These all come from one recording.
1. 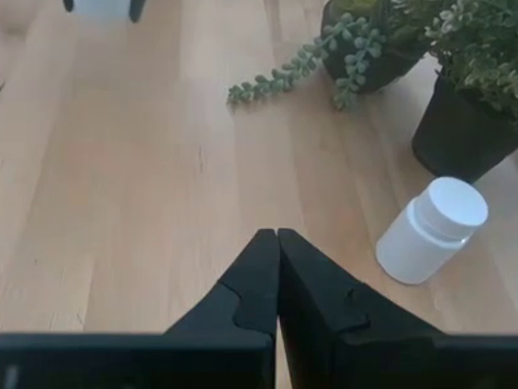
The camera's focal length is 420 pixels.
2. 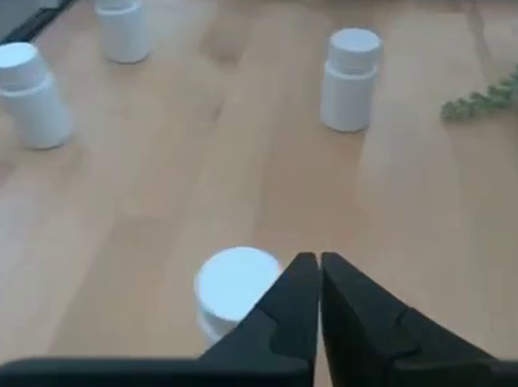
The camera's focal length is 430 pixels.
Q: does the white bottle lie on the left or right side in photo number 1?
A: Right
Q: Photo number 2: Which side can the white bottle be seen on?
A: Right
